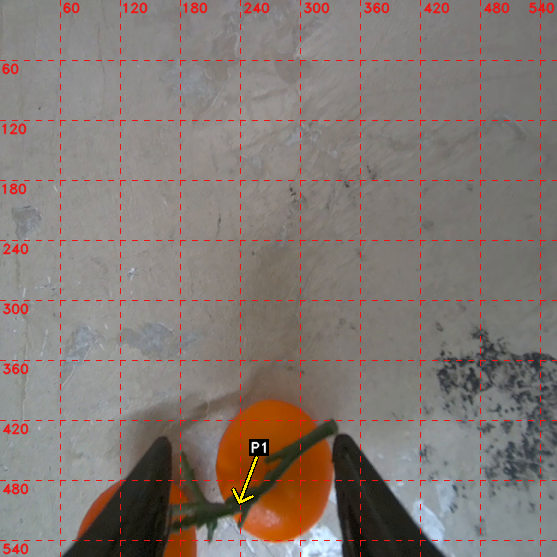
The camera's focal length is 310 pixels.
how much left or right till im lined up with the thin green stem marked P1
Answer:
Left by 0.002 m.
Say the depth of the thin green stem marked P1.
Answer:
0.099 m.
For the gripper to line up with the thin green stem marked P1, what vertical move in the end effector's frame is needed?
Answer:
Down by 0.016 m.
